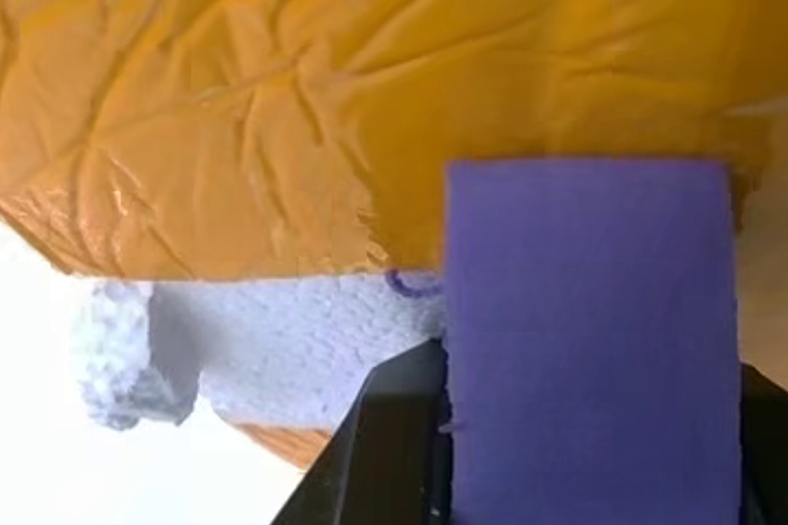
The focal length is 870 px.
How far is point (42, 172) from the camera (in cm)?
8.2
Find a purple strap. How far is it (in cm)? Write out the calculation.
Pixel: (591, 280)
Endpoints: (455, 487), (738, 485)
Apparent span = √((738 − 455)² + (487 − 485)²) = 283 px
Real span ≈ 2.2 cm
Distance = focal length × real span ÷ apparent span = 870 × 2.2 ÷ 283 = 6.8 cm
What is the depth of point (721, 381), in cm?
6.7
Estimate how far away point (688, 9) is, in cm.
6.2
